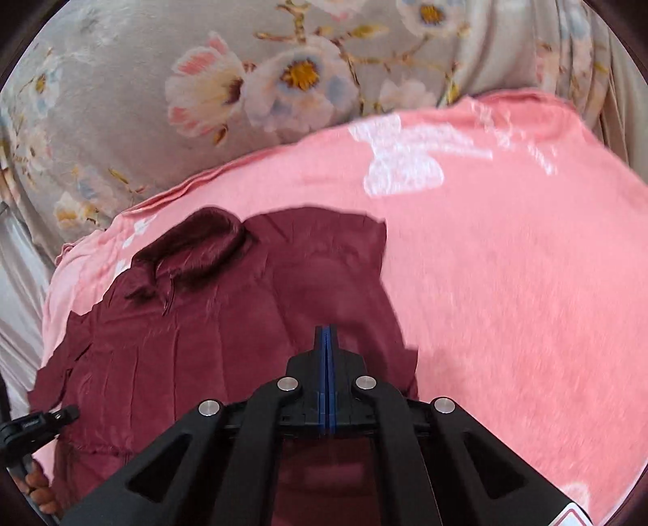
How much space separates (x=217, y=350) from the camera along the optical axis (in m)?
0.189

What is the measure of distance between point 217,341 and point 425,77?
57.7cm

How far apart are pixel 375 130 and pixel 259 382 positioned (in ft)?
1.452

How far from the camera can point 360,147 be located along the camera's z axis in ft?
1.274

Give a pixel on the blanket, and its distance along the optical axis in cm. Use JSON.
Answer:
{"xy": [506, 283], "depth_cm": 16.2}

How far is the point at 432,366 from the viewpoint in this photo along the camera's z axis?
14.5 centimetres

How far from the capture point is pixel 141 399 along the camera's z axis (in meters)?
0.173

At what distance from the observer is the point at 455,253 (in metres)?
0.200

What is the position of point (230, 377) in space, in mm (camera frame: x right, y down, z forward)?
(-72, 80, 167)

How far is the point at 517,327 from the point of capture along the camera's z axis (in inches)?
5.35

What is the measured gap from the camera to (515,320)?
140 mm

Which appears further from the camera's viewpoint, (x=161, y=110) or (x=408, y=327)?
(x=161, y=110)

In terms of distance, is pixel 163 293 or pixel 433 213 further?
pixel 163 293

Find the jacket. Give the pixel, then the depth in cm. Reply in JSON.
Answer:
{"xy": [182, 344], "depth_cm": 20.7}

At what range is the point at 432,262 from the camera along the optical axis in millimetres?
202

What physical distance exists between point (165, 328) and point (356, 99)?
52.5cm

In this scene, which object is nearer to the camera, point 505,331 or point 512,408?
point 512,408

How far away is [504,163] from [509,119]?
23.2 cm

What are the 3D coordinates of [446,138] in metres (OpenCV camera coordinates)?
(0.207, -0.228, 0.353)

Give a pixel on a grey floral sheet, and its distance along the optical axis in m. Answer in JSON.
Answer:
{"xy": [243, 81], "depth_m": 0.330}
